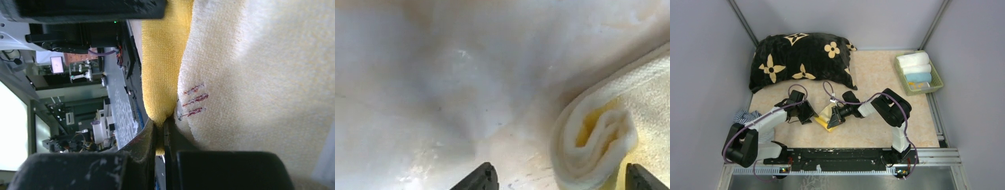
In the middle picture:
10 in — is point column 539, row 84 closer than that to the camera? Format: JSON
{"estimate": true}
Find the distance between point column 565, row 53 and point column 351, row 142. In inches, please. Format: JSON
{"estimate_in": 3.1}
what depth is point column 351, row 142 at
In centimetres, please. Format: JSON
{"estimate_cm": 13.5}
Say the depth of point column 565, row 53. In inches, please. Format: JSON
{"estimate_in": 5.7}
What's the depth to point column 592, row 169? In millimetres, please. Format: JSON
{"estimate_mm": 145}
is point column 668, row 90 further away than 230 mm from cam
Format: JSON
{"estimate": false}
